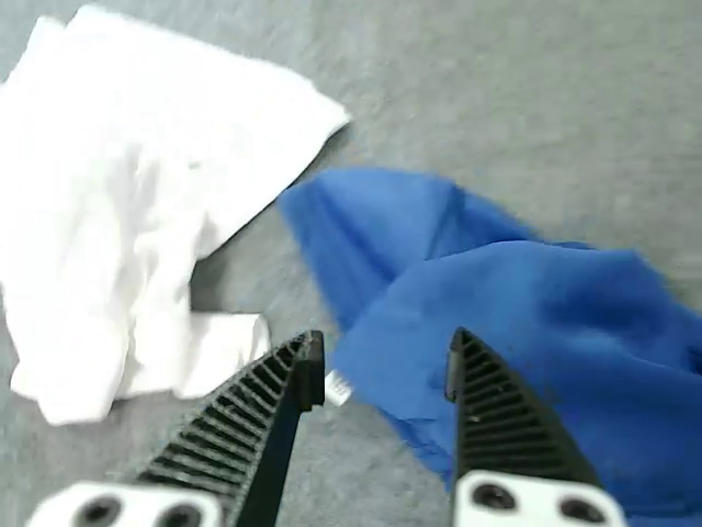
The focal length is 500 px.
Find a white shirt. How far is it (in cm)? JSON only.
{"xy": [133, 210], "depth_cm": 26.1}
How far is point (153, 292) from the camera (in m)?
0.257
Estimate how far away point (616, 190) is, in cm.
27.0
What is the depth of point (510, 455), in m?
0.086
